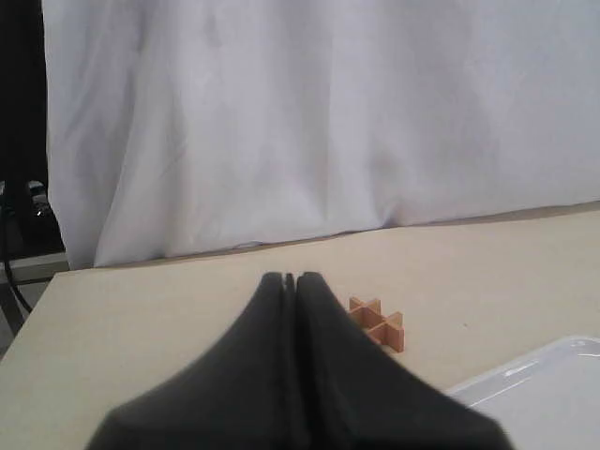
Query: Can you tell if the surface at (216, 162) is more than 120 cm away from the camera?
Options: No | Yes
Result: No
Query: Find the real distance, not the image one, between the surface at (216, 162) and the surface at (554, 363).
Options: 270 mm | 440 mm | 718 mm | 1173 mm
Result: 440 mm
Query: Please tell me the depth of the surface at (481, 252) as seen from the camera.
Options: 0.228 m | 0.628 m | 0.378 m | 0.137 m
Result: 0.628 m
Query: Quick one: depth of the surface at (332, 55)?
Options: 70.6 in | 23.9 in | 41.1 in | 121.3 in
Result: 23.9 in
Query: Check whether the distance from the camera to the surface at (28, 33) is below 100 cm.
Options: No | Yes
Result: Yes
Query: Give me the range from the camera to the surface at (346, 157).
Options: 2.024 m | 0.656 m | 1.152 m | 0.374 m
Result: 0.656 m
